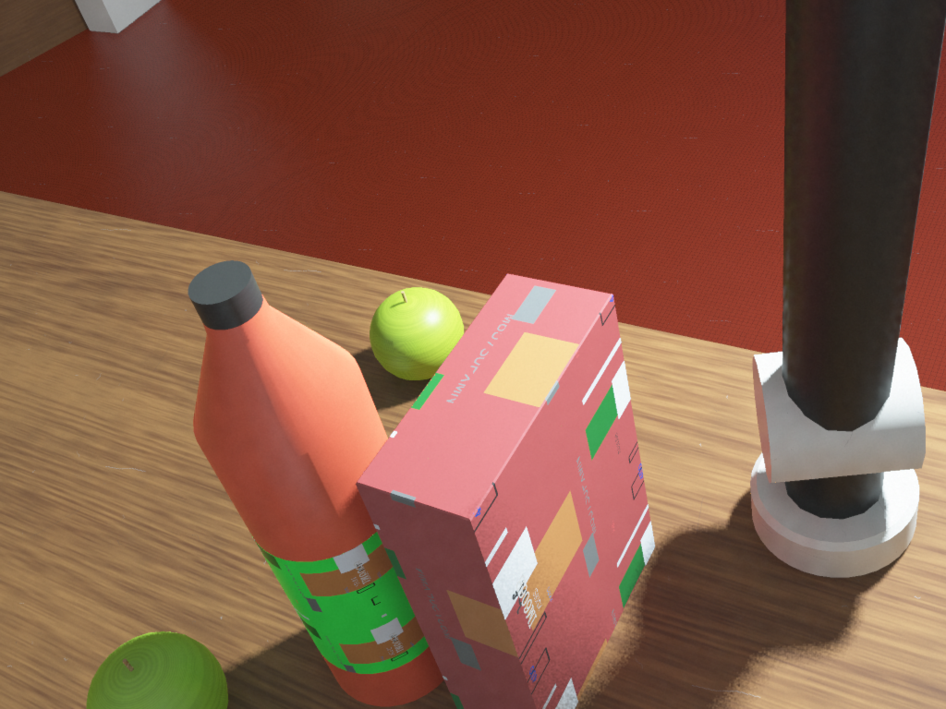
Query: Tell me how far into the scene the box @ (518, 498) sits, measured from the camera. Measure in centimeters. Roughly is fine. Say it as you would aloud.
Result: fifty-two centimetres
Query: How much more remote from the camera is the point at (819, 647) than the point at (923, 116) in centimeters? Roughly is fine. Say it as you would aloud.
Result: twenty-one centimetres
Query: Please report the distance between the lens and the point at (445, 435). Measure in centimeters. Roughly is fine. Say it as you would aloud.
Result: fifty-two centimetres
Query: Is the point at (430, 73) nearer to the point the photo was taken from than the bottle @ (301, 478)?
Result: no
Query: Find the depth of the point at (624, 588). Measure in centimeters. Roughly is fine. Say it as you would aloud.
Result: sixty-eight centimetres
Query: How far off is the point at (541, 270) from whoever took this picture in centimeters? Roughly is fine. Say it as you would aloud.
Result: two hundred two centimetres
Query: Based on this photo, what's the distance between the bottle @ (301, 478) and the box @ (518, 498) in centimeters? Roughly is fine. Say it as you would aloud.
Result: ten centimetres
